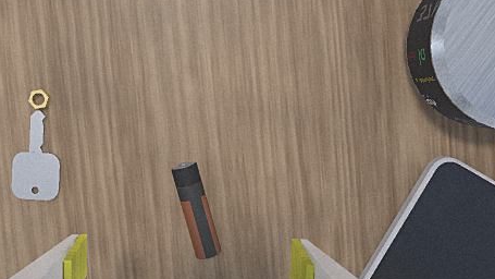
- What is the projected distance from the fingertips to the nut along the approach direction (metres)? Answer in JSON.
- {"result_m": 0.109}
- How much approach distance remains between the fingertips and the can (metres)? Answer in JSON.
- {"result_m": 0.076}
- Q: in the end effector's frame, how should the end effector translate to align with the surface at (126, 147) (metres)? Answer in JSON. Count right and up as positive.
- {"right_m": -0.035, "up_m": 0.016}
- Along the gripper's pointing direction, would the surface at (298, 110) lie beyond a 0.06 meters advance? Answer in JSON.
- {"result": true}
- In this picture, the phone is left of the gripper or right? Answer in JSON.
- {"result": "right"}
